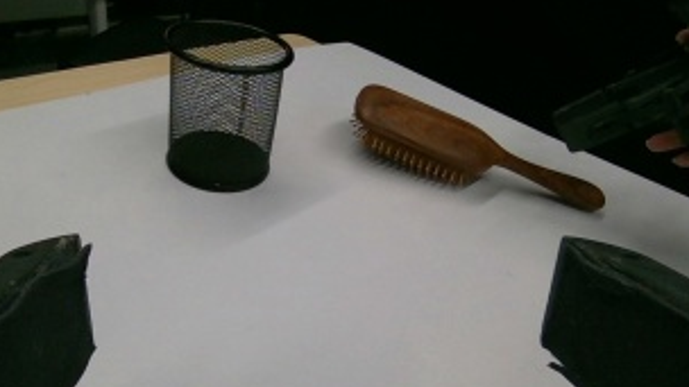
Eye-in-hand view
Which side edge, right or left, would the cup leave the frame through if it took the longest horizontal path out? right
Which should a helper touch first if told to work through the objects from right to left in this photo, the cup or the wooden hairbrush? the wooden hairbrush
